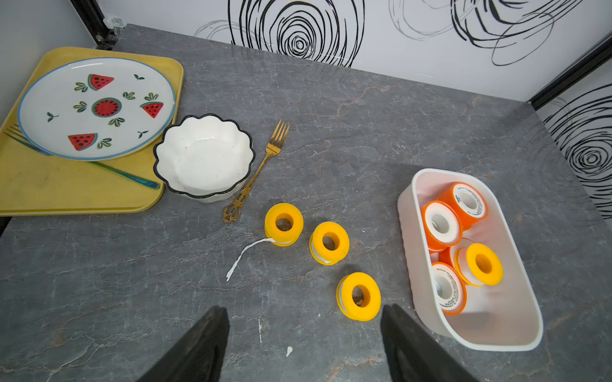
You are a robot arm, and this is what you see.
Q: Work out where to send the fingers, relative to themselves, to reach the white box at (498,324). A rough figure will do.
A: right by 0.30m, down by 0.23m and forward by 0.14m
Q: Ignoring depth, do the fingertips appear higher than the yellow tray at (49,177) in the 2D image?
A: no
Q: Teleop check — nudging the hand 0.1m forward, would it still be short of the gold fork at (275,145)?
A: yes
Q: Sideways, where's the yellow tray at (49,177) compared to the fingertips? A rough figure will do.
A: left by 0.36m
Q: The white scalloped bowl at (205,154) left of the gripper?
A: yes
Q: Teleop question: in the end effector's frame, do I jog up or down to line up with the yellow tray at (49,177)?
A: down
